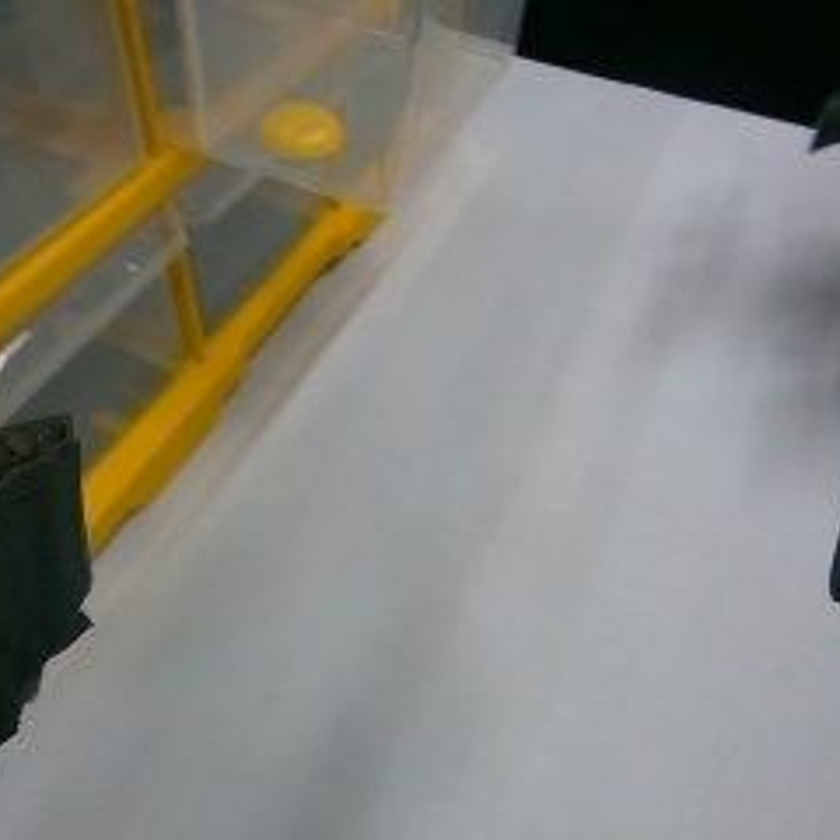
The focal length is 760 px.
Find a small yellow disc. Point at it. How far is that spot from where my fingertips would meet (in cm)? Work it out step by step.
Where the fingertips would meet: at (457, 464), depth ≈ 11.2 cm
Small yellow disc: at (302, 134), depth ≈ 22.3 cm
Ahead = object depth - fingertip depth = 22.3 - 11.2 = 11.1 cm
Right of the fingertips ≈ -3.5 cm
Down from the fingertips ≈ -9.1 cm
Total distance = √(ahead² + right² + down²) = √(11.1² + (-3.5)² + (-9.1)²) = 14.8 cm
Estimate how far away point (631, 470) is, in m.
0.321
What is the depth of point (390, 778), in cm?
23.8
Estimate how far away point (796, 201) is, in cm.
45.5
